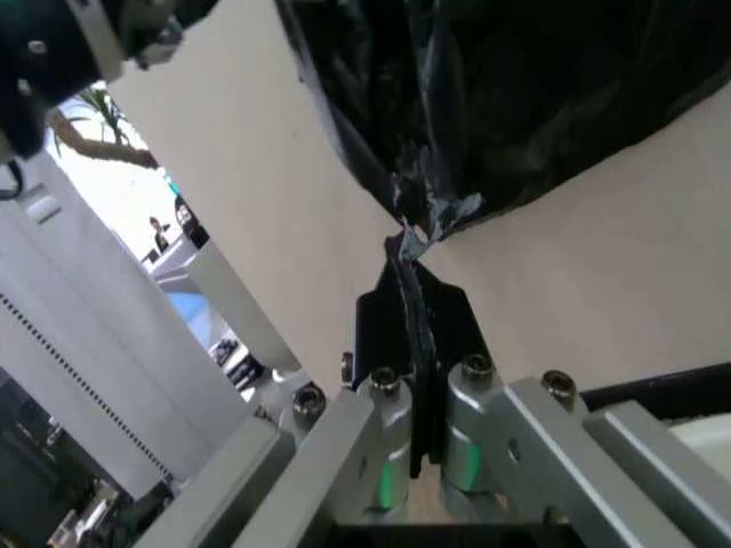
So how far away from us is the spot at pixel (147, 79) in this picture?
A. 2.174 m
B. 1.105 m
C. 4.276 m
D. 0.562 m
D. 0.562 m
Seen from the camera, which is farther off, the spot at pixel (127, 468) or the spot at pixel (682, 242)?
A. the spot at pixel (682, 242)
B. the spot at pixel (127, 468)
B. the spot at pixel (127, 468)
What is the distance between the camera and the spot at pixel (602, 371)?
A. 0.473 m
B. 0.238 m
A. 0.473 m
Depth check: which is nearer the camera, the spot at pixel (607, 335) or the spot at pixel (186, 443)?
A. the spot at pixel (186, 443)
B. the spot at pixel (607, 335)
B. the spot at pixel (607, 335)
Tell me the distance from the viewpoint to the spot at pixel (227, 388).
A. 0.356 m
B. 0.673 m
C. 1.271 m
C. 1.271 m
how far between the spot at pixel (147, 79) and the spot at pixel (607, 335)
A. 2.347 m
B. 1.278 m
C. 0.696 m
C. 0.696 m
